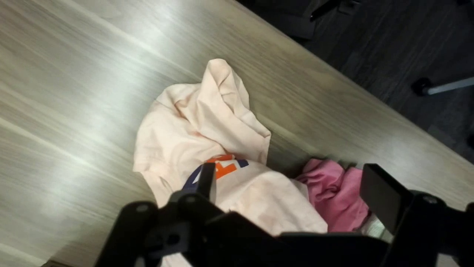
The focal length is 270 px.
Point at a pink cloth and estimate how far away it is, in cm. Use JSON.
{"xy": [335, 196], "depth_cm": 39.8}
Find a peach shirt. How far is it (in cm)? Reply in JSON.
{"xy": [222, 137], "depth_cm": 35.5}
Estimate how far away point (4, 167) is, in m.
0.357
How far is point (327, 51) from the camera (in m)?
1.122
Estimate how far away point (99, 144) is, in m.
0.363
